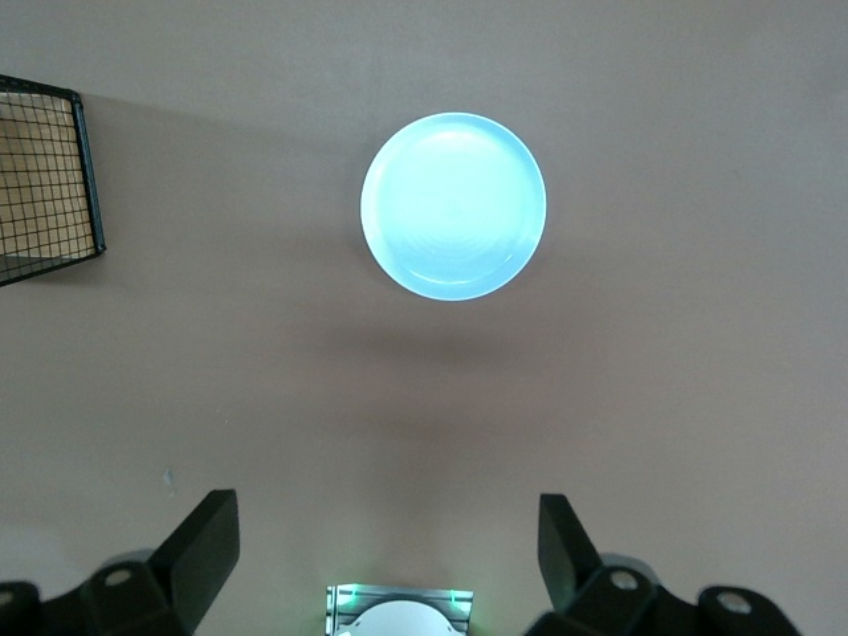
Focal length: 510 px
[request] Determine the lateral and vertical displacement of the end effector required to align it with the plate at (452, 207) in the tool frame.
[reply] Right: 40 millimeters / up: 132 millimeters.
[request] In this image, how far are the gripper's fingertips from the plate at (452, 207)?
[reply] 405 millimeters.
